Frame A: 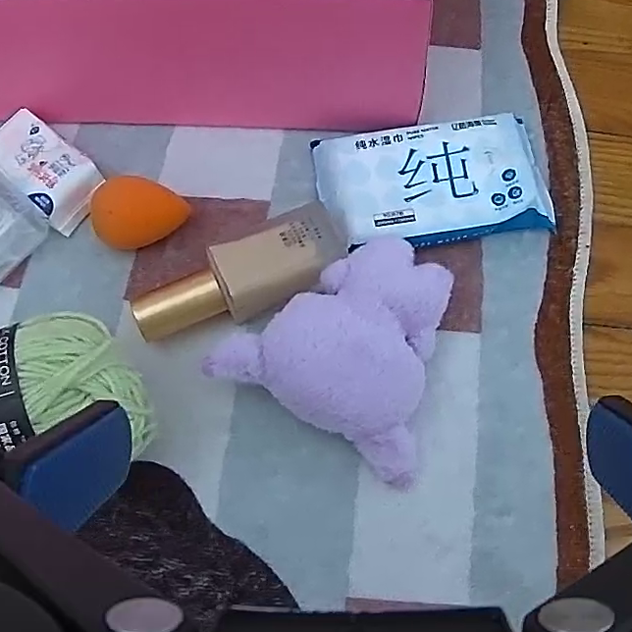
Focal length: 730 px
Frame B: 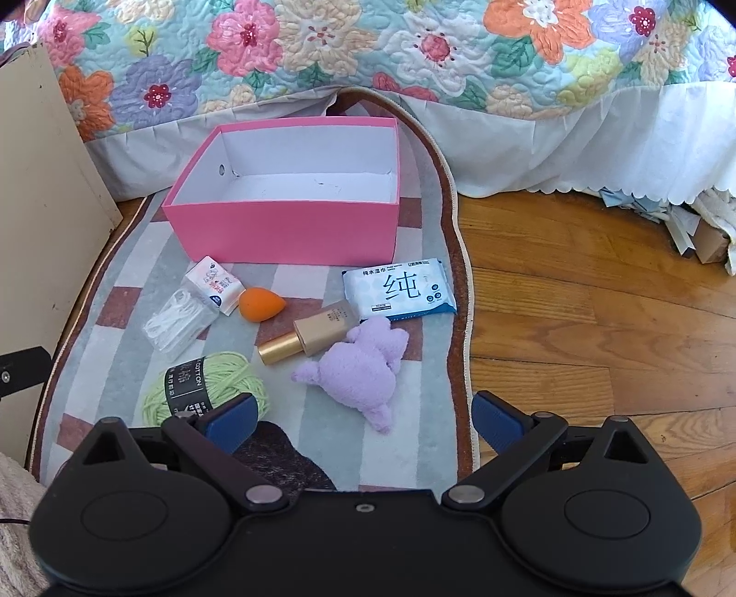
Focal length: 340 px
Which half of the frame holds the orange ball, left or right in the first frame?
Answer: Left
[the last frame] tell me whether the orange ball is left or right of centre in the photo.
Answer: Left
